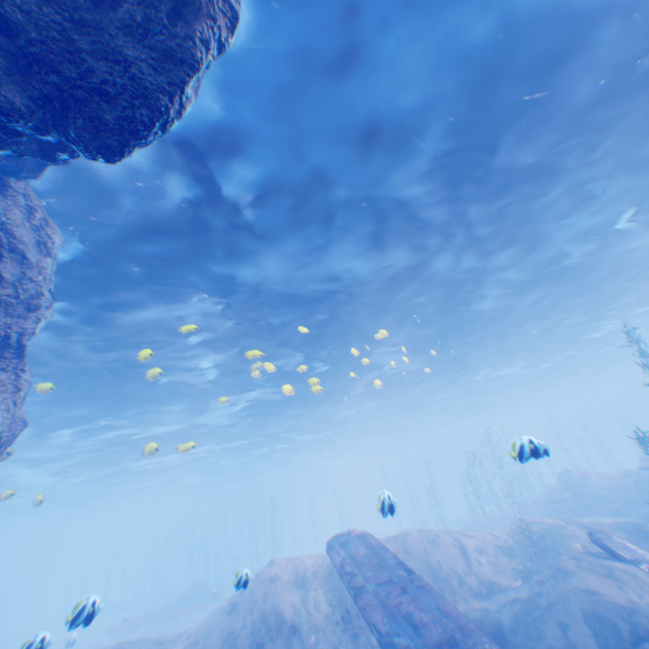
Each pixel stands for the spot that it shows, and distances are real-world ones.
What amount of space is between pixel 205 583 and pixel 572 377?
159 feet

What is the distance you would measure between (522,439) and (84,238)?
12.4 metres

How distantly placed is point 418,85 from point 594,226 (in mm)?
11713

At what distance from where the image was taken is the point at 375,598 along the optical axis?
27.6 feet

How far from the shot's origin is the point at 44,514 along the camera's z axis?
45.4 metres

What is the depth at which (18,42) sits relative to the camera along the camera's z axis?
3.63m

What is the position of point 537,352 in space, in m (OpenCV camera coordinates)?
(18.97, 2.48, 28.84)

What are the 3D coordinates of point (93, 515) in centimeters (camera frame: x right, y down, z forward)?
(-3997, 3312, 5622)

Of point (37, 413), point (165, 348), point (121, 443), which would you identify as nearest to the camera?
point (165, 348)

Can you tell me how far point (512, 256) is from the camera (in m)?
14.9

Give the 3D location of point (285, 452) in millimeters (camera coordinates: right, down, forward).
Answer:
(-5305, 17431, 44094)

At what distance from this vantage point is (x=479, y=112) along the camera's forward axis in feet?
28.4

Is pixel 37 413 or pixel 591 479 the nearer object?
pixel 37 413

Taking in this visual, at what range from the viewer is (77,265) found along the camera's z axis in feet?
33.3

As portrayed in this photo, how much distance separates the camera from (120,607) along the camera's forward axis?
4009 centimetres

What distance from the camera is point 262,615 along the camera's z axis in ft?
34.1

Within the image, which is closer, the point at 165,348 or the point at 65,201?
the point at 65,201

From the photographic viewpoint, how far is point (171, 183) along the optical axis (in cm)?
854

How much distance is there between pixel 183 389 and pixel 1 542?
74385mm

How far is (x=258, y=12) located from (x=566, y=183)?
37.3 ft

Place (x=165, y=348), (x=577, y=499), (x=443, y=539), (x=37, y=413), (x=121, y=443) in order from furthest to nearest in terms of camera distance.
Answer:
(x=121, y=443), (x=577, y=499), (x=37, y=413), (x=165, y=348), (x=443, y=539)

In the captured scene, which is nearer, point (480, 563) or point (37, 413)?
point (480, 563)

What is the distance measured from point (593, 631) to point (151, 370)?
14321mm
